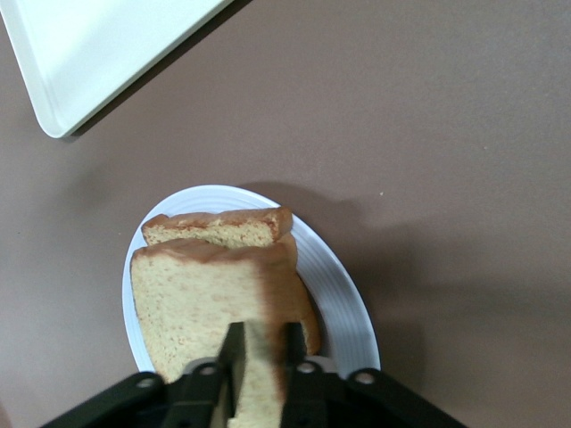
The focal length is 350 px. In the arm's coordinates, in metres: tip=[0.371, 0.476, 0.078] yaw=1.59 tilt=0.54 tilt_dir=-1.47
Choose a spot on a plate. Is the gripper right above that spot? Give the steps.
Plate: at (341, 286)
Spot straight below the gripper: (268, 337)
Offset right in the picture ≈ 0.020 m
Offset up in the picture ≈ 0.015 m
Picture right, in the arm's axes = (cos(yaw), sin(yaw)) = (cos(1.59), sin(1.59)) = (-0.019, 1.000)
Picture up, in the arm's axes = (-sin(yaw), cos(yaw)) = (-1.000, -0.019)
Move = offset right × picture right + offset up × picture up = 0.020 × (-0.019, 1.000) + 0.015 × (-1.000, -0.019) = (-0.015, 0.020) m
Target = tip + move = (0.371, 0.476) + (-0.015, 0.020) = (0.356, 0.496) m
Length of the move = √((-0.015)² + 0.020²) = 0.025 m
Lined up (within 0.02 m)? 0.025 ≥ 0.02, so no
